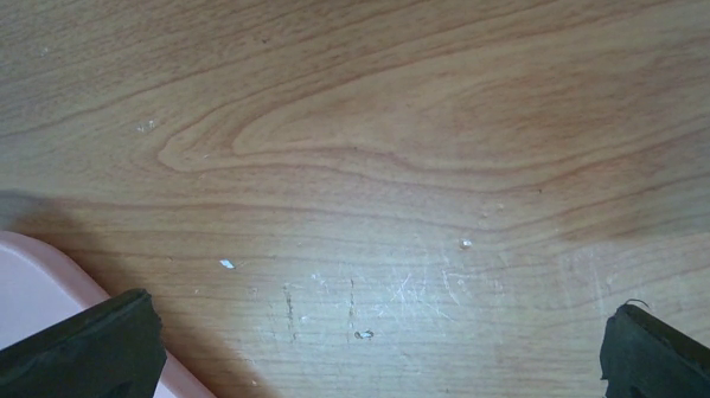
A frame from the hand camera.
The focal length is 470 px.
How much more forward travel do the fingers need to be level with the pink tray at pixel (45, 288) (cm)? Around 4.1 centimetres
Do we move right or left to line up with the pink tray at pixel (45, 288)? Left
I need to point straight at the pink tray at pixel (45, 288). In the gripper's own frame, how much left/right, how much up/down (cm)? Left 10.8 centimetres and down 2.8 centimetres
